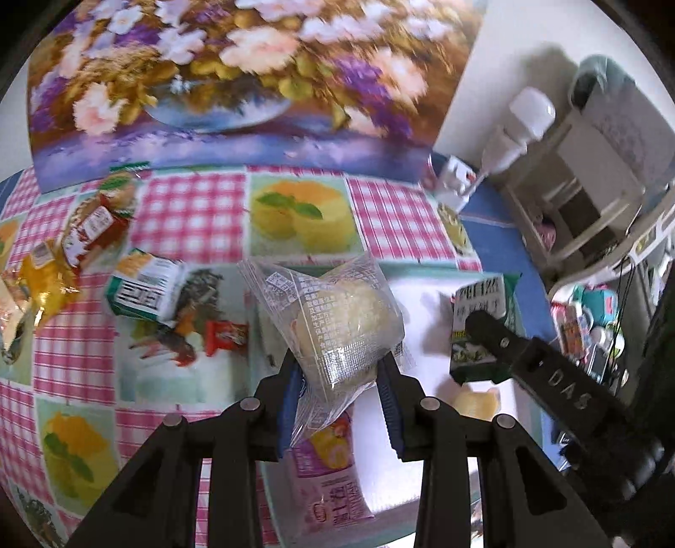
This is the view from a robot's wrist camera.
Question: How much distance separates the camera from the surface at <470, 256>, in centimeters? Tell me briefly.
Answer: The distance from the camera to the surface at <470, 256> is 31.6 centimeters.

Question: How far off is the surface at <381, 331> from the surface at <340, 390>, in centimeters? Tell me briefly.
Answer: The distance from the surface at <340, 390> to the surface at <381, 331> is 3.5 centimeters.

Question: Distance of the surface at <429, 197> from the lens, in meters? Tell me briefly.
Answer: The surface at <429, 197> appears at a camera distance of 0.350 meters.

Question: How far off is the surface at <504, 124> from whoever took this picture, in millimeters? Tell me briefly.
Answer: Relative to the camera, the surface at <504, 124> sits at a depth of 172 millimeters.

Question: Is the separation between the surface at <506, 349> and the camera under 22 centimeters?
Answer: yes

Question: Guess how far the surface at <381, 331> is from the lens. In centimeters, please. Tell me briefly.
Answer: From the viewpoint of this photo, the surface at <381, 331> is 12.3 centimeters away.

